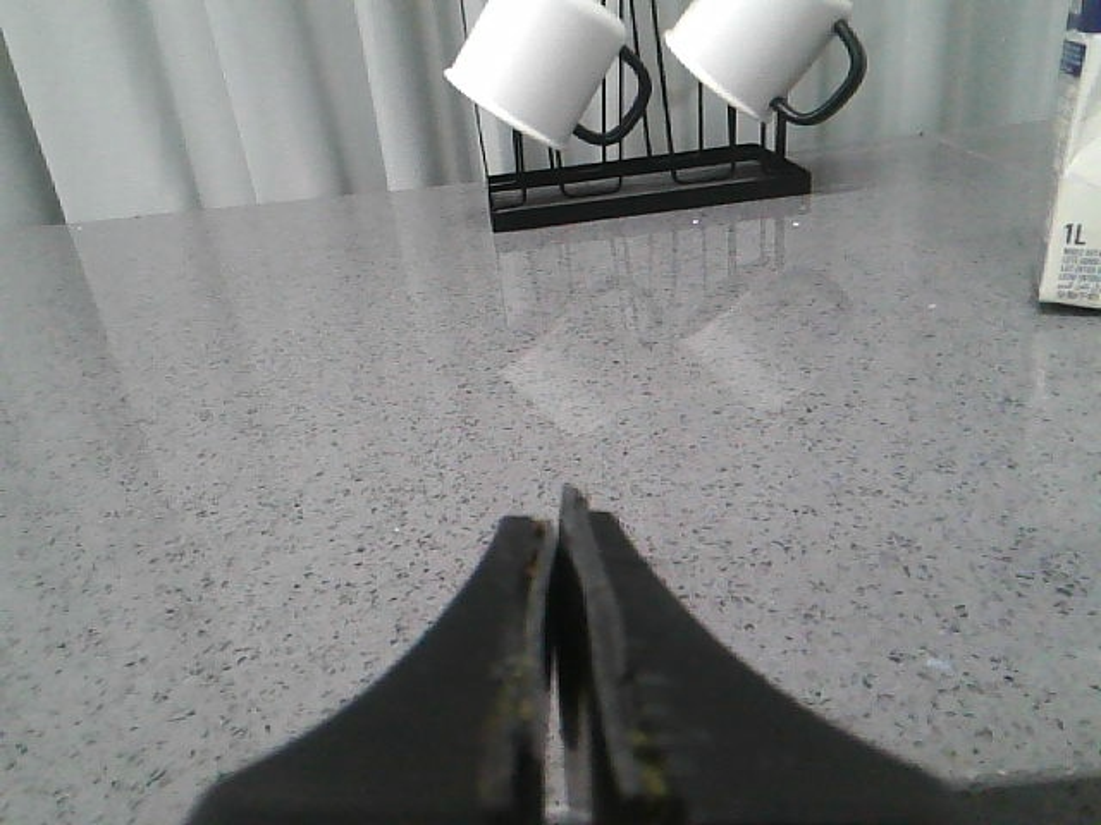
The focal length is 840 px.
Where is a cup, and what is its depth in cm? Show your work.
Pixel: (747, 50)
Endpoints: (682, 62), (866, 62)
Apparent span = 866 − 682 = 184 px
Physical span ≈ 11.2 cm
Distance from the camera = focal length × physical span ÷ apparent span = 840 × 11.2 ÷ 184 = 51.1 cm
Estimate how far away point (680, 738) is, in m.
0.064
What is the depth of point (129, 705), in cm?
21.2
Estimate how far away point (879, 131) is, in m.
0.756
